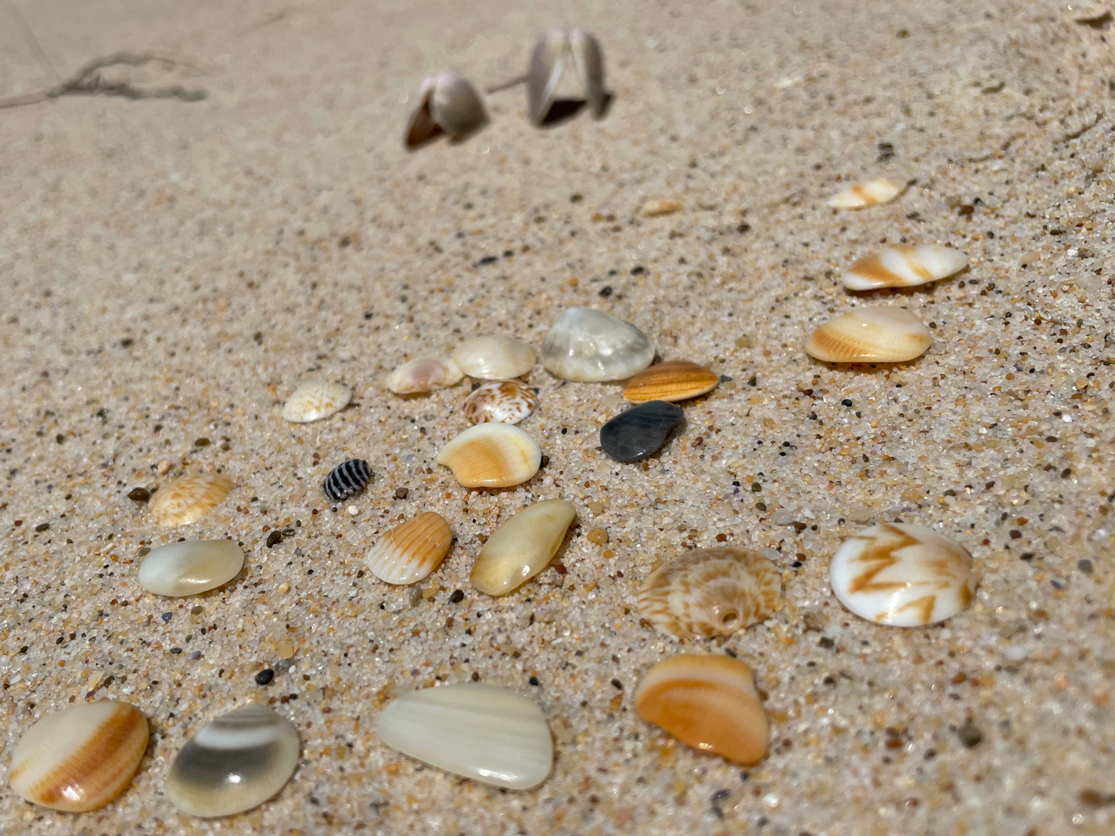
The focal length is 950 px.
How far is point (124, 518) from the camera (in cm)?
15.5
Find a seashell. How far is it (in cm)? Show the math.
Position in the image: (472, 733)
Endpoints: (382, 713), (553, 751)
Apparent size = sqrt((553 - 382)**2 + (751 - 713)**2) = 175 px
Actual size ~ 2.1 cm
Distance = focal length * actual size / apparent size = 950 * 2.1 / 175 = 11.4 cm
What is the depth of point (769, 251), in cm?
17.4
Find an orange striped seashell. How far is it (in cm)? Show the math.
Position in the image: (706, 705)
Endpoints: (645, 673), (766, 736)
Apparent size = sqrt((766 - 645)**2 + (736 - 673)**2) = 136 px
Actual size ~ 1.6 cm
Distance = focal length * actual size / apparent size = 950 * 1.6 / 136 = 11.2 cm
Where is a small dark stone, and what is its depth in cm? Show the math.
Position in the image: (639, 431)
Endpoints: (603, 450), (680, 408)
Apparent size = sqrt((680 - 603)**2 + (450 - 408)**2) = 88 px
Actual size ~ 1.3 cm
Distance = focal length * actual size / apparent size = 950 * 1.3 / 88 = 14.0 cm
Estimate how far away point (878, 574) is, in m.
0.119
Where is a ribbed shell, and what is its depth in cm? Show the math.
Position in the image: (411, 549)
Endpoints: (373, 573), (449, 525)
Apparent size = sqrt((449 - 373)**2 + (573 - 525)**2) = 90 px
Actual size ~ 1.3 cm
Distance = focal length * actual size / apparent size = 950 * 1.3 / 90 = 13.7 cm
